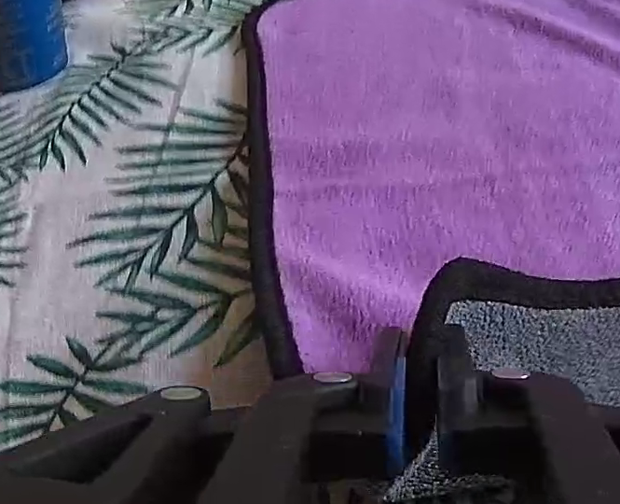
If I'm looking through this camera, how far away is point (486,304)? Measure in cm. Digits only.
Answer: 16.0
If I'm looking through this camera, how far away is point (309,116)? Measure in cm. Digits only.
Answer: 29.6
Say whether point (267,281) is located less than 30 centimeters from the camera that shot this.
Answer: yes
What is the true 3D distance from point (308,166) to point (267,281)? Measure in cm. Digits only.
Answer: 6.5
